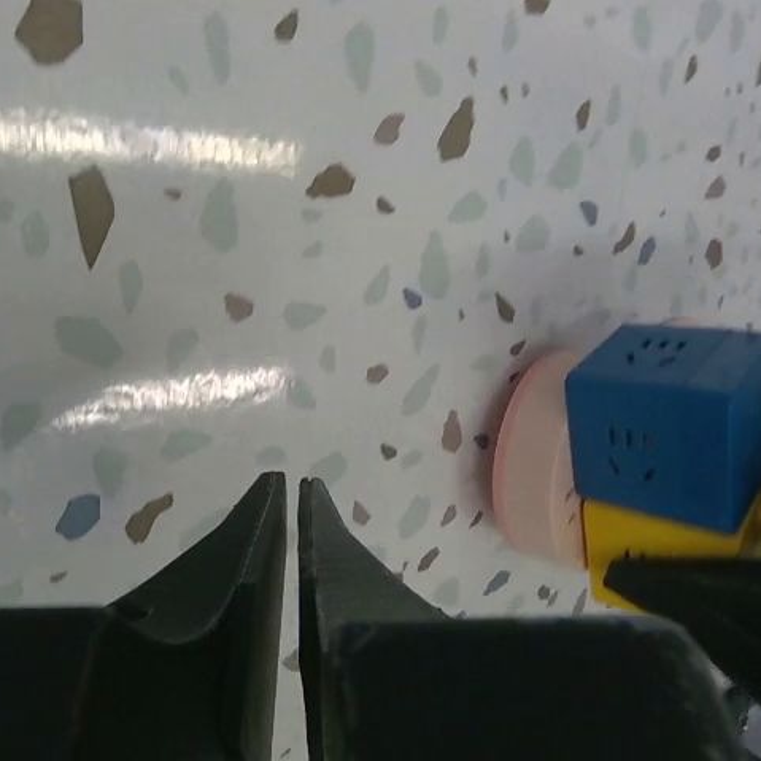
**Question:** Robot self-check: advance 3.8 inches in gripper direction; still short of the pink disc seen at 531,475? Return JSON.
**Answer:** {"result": false}

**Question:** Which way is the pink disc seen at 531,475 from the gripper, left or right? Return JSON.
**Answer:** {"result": "right"}

